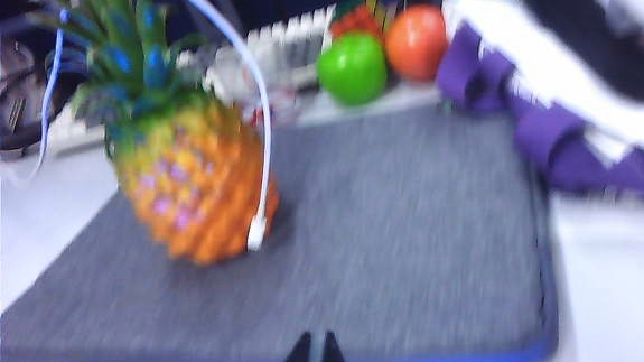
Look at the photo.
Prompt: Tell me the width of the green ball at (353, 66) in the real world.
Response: 7.8 cm

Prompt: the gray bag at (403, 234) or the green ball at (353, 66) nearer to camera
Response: the gray bag

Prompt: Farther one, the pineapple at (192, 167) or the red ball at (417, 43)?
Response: the red ball

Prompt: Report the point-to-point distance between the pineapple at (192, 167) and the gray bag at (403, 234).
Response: 14.9 cm

